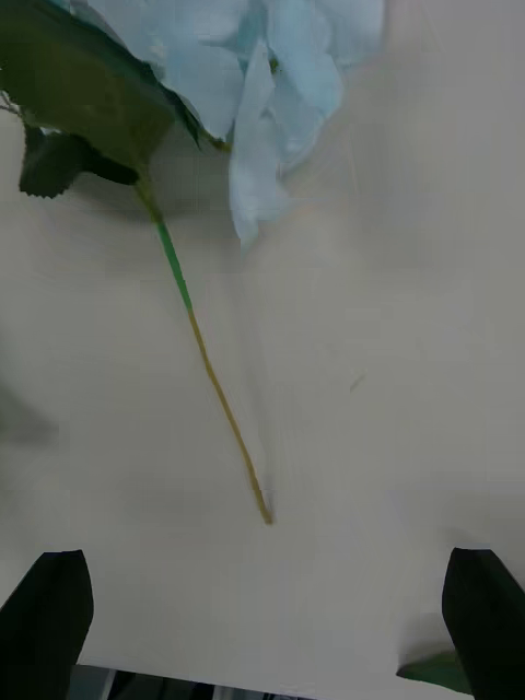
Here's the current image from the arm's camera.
Prompt: What's the distance to the spot at pixel column 457, row 82 from the camera position? Answer in cm. Answer in a sentence.
Response: That's 17.8 cm.

Prompt: What's the distance to the spot at pixel column 336, row 639 from the camera position? Answer in cm. Answer in a sentence.
Response: That's 29.6 cm.

Prompt: What's the distance to the spot at pixel column 166, row 295 from the camera position? Answer in cm. Answer in a sentence.
Response: That's 25.0 cm.

Prompt: What's the distance to the spot at pixel column 123, row 608 from the camera position? Answer in cm. Answer in a sentence.
Response: That's 35.4 cm.

Prompt: What's the distance to the spot at pixel column 338, row 676 from the camera position? Answer in cm. Answer in a sentence.
Response: That's 30.8 cm.

Prompt: What's the distance to the spot at pixel column 179, row 653 from the camera position? Answer in cm. Answer in a sentence.
Response: That's 35.1 cm.

Prompt: Please report the distance between the lens and the spot at pixel column 302, row 34. Answer in cm. Answer in a sentence.
Response: The camera is 18.9 cm from the spot at pixel column 302, row 34.

Prompt: Any idea how far the spot at pixel column 166, row 295 is from the spot at pixel column 302, row 34? Answer in cm. Answer in a sentence.
Response: It's about 14.4 cm.

